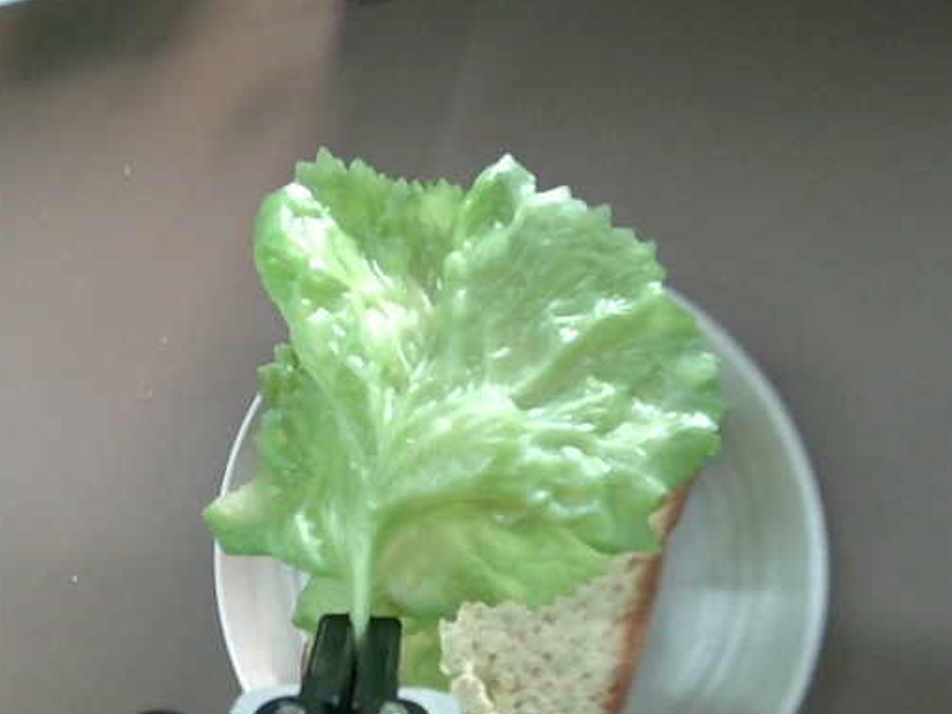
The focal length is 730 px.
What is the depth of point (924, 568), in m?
0.21
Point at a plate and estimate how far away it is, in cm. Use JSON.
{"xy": [752, 565], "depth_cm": 21.7}
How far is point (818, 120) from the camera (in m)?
0.25
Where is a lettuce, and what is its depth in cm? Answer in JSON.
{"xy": [463, 415], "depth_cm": 14.6}
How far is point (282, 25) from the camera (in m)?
0.34
